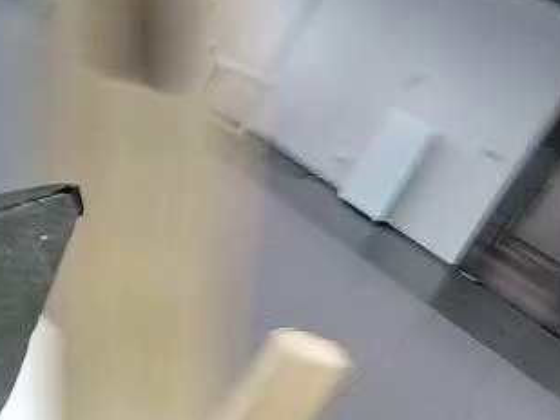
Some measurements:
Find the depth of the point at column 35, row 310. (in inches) 3.6
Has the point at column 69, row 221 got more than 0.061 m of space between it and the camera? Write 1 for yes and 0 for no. 1
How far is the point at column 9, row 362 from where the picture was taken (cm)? 8.7
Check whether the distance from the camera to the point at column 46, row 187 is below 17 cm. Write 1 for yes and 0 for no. 1
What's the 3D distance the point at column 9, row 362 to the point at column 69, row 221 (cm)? 2.4
